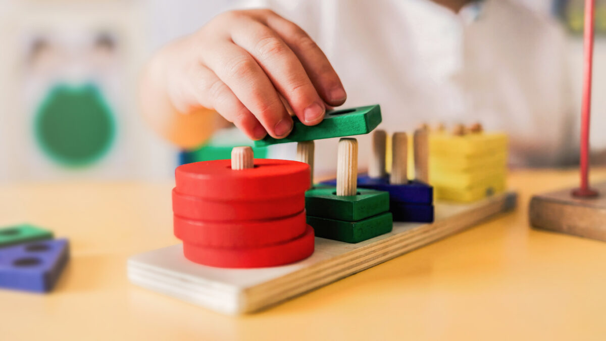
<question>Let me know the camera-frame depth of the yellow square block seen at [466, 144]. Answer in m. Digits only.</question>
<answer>0.449</answer>
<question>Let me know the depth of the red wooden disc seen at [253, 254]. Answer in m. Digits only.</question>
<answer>0.316</answer>
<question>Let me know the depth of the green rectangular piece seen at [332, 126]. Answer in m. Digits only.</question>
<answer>0.361</answer>
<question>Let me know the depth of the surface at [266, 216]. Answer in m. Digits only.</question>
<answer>0.316</answer>
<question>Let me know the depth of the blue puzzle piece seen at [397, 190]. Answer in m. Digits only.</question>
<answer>0.401</answer>
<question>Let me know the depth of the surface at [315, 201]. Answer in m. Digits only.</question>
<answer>0.364</answer>
